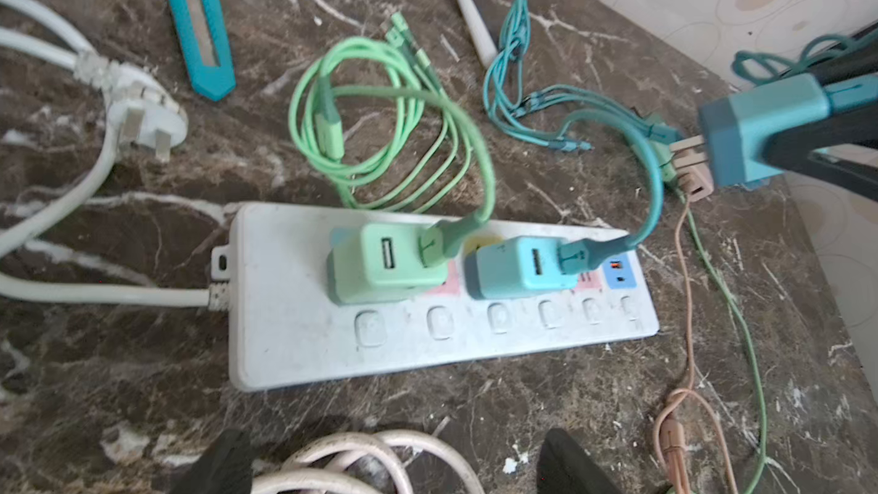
If the camera image were mistakenly flipped horizontally, would the white power strip appear to the right or left of the gripper? Right.
Panning which way, left or right, would be a mistake if you want the white power strip centred in the shot? Right.
